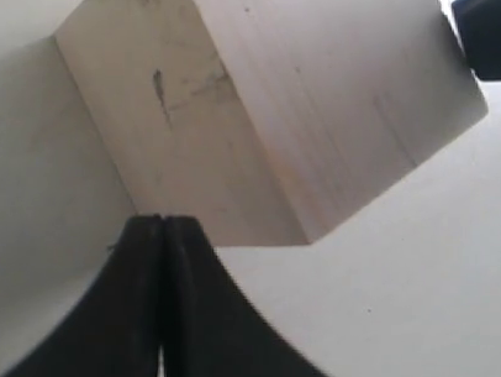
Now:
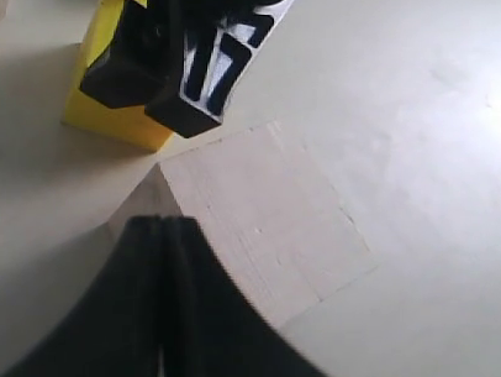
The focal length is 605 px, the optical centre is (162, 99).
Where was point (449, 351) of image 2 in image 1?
[461, 203]
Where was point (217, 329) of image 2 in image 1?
on the gripper
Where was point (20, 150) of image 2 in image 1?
out of view
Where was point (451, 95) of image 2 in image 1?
out of view
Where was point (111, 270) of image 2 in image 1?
on the gripper
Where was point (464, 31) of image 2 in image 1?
out of view
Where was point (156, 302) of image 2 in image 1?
on the gripper
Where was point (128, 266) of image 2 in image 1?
on the gripper
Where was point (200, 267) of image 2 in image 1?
on the gripper
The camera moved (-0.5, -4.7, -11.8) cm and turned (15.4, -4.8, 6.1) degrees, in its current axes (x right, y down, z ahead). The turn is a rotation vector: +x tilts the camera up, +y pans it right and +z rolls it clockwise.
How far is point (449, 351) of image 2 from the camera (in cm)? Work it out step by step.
In image 1: (461, 203)
Lens distortion: small
Without the rotation = (461, 203) rotated by (-15.4, 4.8, -6.1) degrees = (576, 352)
Disparity in x = 576 - 449 = 127 px
Pixels from centre = 576 - 162 = 414 px
Depth = (focal length * move right - pixels from centre * move ahead) / disparity = (605 * (-0.5) - 414 * (-11.8)) / 127 = (-302.5 - (-4885.2)) / 127 = 4582.7 / 127 = 36.1 cm
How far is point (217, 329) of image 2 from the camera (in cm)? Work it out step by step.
In image 1: it moves with the camera, so can't triangulate
Depth: about 7.8 cm
